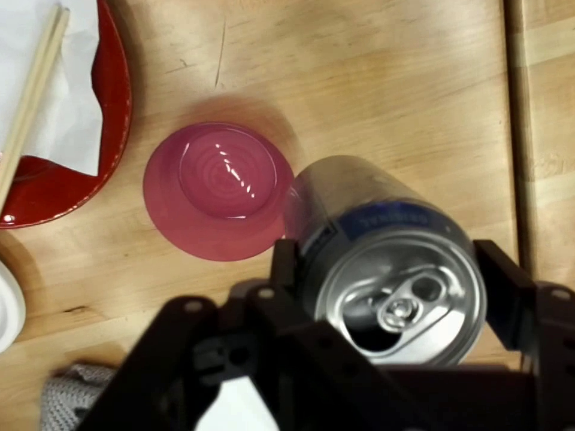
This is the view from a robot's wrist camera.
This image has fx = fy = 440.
Q: In this photo, does the translucent pink bowl at (x=202, y=231) lie less than 700 millimetres from the point the shot was taken from? Answer yes or no.
A: yes
Q: Report the depth difference of the spot at (x=5, y=275) with respect to the silver drink can at (x=400, y=299). No need to be exact. Spell it out.
A: two hundred sixty-six millimetres
Q: Let me know the depth of the spot at (x=312, y=61). No need to be exact. Spell it out.
A: three hundred thirty-nine millimetres
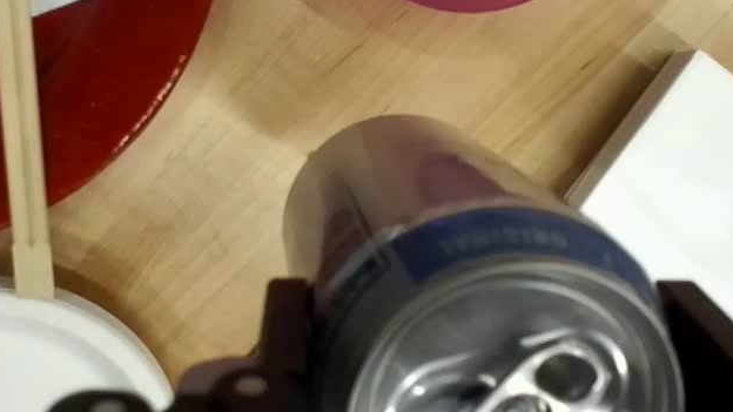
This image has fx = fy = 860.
Q: In this photo, does the spot at (x=263, y=83) lie less than 500 millimetres from the point the shot was taken from? Answer yes or no.
A: yes
Q: Report the depth difference of the spot at (x=47, y=277) with respect to the silver can at (x=513, y=386). No need to be exact. Spell it out.
A: one hundred seventy-five millimetres
Q: Let me know the depth of the spot at (x=530, y=234). No need to be exact. Spell it out.
A: one hundred forty-two millimetres
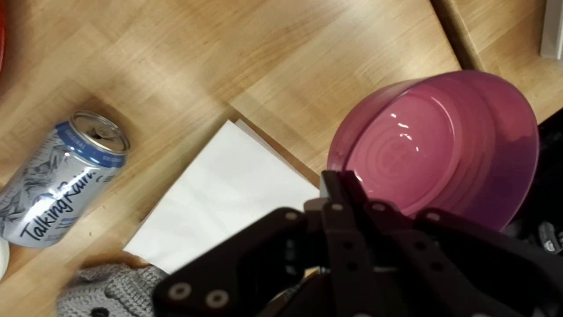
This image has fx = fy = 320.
Q: In this photo, does the translucent pink bowl at (x=404, y=145) lie less than 460 millimetres from the point the shot was taken from? Answer yes or no.
A: yes
Q: Report the depth difference of the spot at (x=365, y=78) with respect to the spot at (x=471, y=193). No need to be exact. Spell it out.
A: one hundred fifteen millimetres
Q: Let me know the depth of the silver-blue can at (x=62, y=180). No need to be exact. Spell it out.
A: two hundred fifty-nine millimetres
